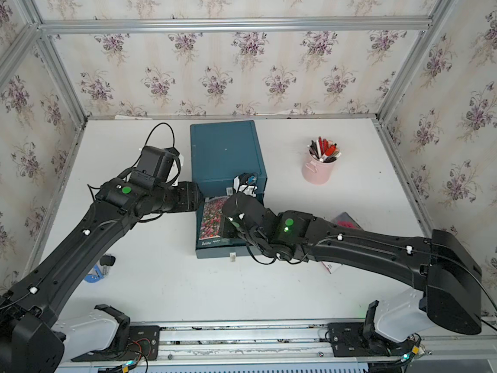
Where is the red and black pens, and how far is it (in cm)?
(320, 149), 100.1 cm
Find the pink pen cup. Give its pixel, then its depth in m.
(316, 172), 0.973 m
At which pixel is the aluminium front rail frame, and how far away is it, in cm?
(246, 355), 73.6 cm
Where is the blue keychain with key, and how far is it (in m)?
(106, 261), 0.843 m
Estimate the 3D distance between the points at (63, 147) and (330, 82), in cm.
100.2
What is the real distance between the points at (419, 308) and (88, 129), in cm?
111.6
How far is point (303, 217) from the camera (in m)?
0.570
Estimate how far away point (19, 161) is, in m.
0.904
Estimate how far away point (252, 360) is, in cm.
72.8
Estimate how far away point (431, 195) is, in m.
1.018
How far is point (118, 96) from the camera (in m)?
1.180
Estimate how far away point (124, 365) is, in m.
0.707
